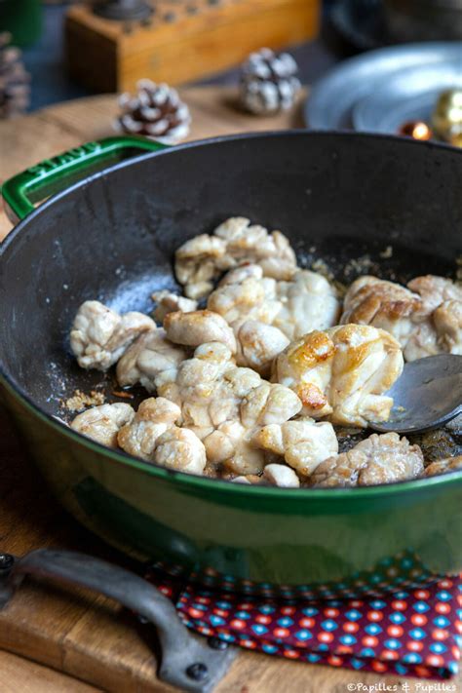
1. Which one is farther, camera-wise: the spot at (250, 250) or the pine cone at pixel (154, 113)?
the pine cone at pixel (154, 113)
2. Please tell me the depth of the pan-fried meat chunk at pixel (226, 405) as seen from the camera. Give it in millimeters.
669 mm
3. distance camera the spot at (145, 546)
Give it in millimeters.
595 mm
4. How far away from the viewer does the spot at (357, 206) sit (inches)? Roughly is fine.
32 in
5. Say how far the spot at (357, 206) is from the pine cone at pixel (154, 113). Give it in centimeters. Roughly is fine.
18 cm
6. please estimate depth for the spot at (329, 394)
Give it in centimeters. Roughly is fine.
69 cm
